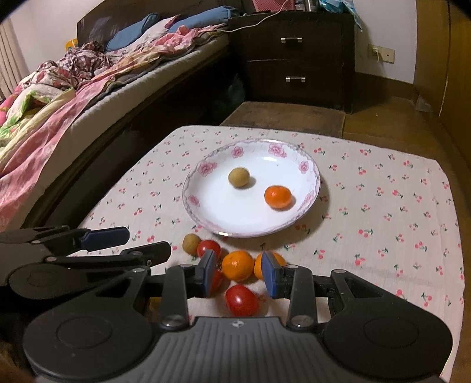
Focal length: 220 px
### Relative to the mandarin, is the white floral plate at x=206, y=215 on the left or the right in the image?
left

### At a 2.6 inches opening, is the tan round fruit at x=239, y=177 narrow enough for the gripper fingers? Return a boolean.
true

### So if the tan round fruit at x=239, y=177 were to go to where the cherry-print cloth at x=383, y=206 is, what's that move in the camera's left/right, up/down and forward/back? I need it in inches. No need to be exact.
right by 8, down by 2 and back by 2

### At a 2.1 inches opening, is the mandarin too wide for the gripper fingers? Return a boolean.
false

